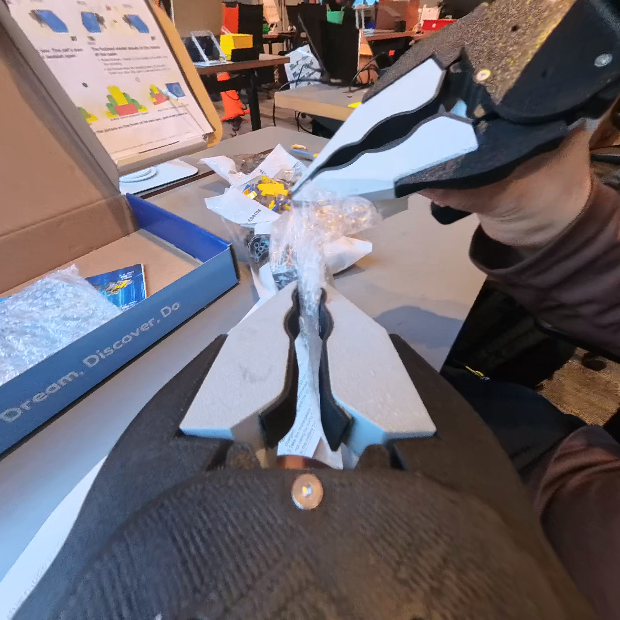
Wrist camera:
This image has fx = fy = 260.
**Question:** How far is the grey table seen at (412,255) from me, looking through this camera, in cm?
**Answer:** 39.2 centimeters or so.

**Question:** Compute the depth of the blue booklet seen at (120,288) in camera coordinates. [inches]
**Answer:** That's 12.9 inches.

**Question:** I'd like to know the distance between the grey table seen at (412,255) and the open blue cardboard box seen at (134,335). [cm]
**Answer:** Around 36.9 centimeters.

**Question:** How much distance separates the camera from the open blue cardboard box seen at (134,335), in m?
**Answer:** Roughly 0.251 meters from the viewpoint.

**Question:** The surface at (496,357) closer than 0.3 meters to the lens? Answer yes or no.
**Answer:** no

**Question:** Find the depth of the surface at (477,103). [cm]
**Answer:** About 13.3 centimeters.

